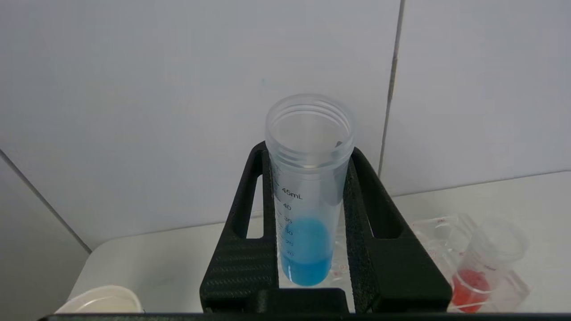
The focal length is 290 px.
Operator: Is it the point at x=205, y=243 or the point at x=349, y=56 that's farther from the camera?
Robot: For the point at x=205, y=243 versus the point at x=349, y=56, the deeper object is the point at x=205, y=243.
Operator: How far back from the lens is the point at x=37, y=43? Give it in inches.
Robot: As far as I can tell, the point at x=37, y=43 is 9.4 inches from the camera.
Operator: Is the point at x=37, y=94 more distant from the camera than 20 inches? Write 1 for yes and 0 for no.
Robot: 0
Operator: Quick one: depth of the point at x=151, y=96? Give it in inches.
Robot: Relative to the camera, the point at x=151, y=96 sits at a depth of 10.9 inches.
Operator: Give me the range from the camera to the point at x=399, y=40. Give it in inches.
Robot: The photo places the point at x=399, y=40 at a depth of 10.4 inches.
Operator: Can you measure the point at x=205, y=243 to the point at x=349, y=56? Give it in inches.
Robot: A straight line from the point at x=205, y=243 to the point at x=349, y=56 would be 11.5 inches long.
